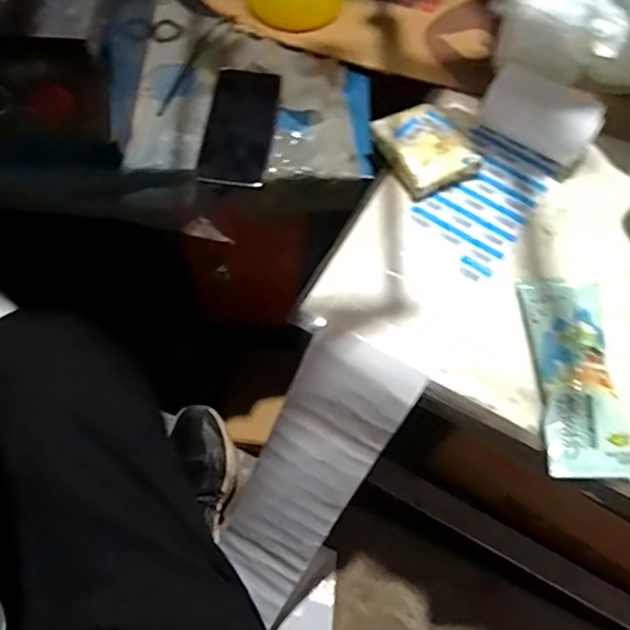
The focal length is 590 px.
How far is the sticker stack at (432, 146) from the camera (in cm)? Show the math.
Edge pixels: (402, 110), (449, 186)
Physical span parallel to the image plane ≈ 9.7 cm
Span in pixels = sqrt((449 - 402)^2 + (186 - 110)^2) = 89 px
Depth = focal length * physical span / span in pixels = 590 * 9.7 / 89 = 64.3 cm
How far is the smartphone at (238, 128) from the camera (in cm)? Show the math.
Edge pixels: (250, 71), (225, 185)
Physical span parallel to the image plane ≈ 13.2 cm
Span in pixels = sqrt((250 - 225)^2 + (185 - 71)^2) = 117 px
Depth = focal length * physical span / span in pixels = 590 * 13.2 / 117 = 66.6 cm
